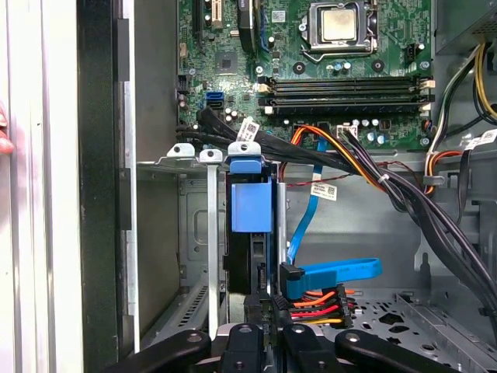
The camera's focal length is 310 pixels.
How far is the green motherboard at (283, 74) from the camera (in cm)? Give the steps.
True size ≈ 23.9 cm
Endpoints: (182, 74), (430, 74)
Apparent size = 430 - 182 = 248 px
Distance from the camera = focal length · true size / apparent size = 310 · 23.9 / 248 = 29.9 cm
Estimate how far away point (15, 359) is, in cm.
34.7
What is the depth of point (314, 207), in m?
0.26
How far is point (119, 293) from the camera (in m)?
0.16
